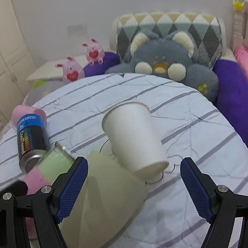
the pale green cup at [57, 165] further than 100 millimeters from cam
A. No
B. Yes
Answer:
B. Yes
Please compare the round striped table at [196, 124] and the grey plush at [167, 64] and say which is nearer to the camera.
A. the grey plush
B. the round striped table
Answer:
B. the round striped table
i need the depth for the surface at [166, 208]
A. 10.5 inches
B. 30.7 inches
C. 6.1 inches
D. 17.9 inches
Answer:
C. 6.1 inches
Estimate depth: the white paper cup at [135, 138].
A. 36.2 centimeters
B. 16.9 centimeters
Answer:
B. 16.9 centimeters
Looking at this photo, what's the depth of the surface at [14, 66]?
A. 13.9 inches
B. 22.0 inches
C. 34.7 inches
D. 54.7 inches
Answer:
D. 54.7 inches
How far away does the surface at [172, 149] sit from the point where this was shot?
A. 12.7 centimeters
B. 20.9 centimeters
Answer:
B. 20.9 centimeters
